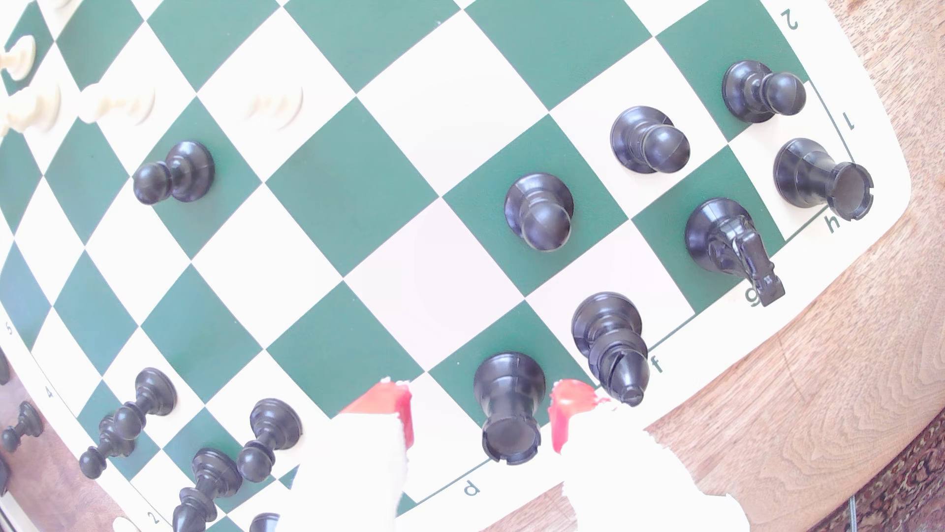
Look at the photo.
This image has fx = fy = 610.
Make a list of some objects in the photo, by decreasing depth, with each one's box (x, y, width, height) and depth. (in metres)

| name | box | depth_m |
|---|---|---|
| black chess pawn | [172, 448, 71, 84] | 0.181 |
| black chess pawn | [237, 398, 65, 84] | 0.174 |
| black chess pawn | [114, 367, 63, 73] | 0.174 |
| black chess pawn | [79, 415, 56, 64] | 0.163 |
| green white chessboard | [0, 0, 910, 532] | 0.162 |
| black chess pawn | [473, 352, 73, 113] | 0.161 |
| black chess pawn | [572, 292, 78, 114] | 0.157 |
| black chess pawn | [132, 140, 83, 65] | 0.150 |
| black chess pawn | [685, 198, 100, 108] | 0.144 |
| white chess pawn | [237, 85, 66, 46] | 0.144 |
| black chess pawn | [774, 138, 100, 83] | 0.143 |
| black chess pawn | [722, 60, 84, 63] | 0.141 |
| black chess pawn | [504, 173, 70, 78] | 0.136 |
| black chess pawn | [610, 106, 81, 67] | 0.133 |
| white chess pawn | [79, 83, 76, 42] | 0.125 |

